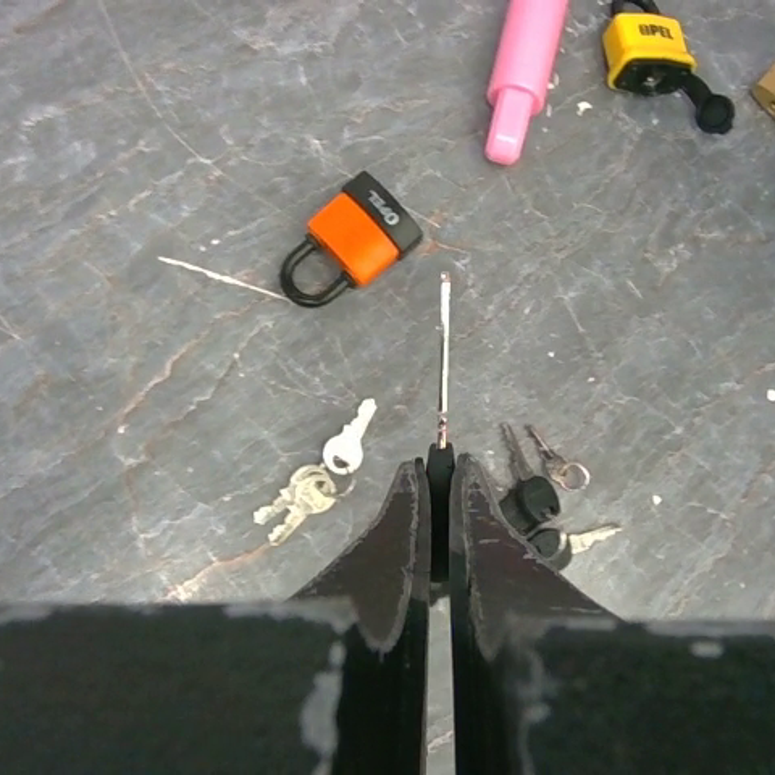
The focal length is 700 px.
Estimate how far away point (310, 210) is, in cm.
36.8
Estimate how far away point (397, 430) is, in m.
0.356
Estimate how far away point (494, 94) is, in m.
0.382
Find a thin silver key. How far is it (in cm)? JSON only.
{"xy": [520, 467], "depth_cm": 36.2}
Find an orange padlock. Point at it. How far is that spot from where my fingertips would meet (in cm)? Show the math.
Where the fingertips would meet: pixel (444, 476), depth ≈ 14.9 cm
Orange padlock: pixel (364, 230), depth ≈ 34.9 cm
Forward = object depth - fingertip depth = 34.9 - 14.9 = 20.0 cm
Right of the fingertips ≈ -4.3 cm
Down from the fingertips ≈ -9.8 cm
Distance = √(forward² + right² + down²) = √(20.0² + (-4.3)² + (-9.8)²) = 22.7 cm
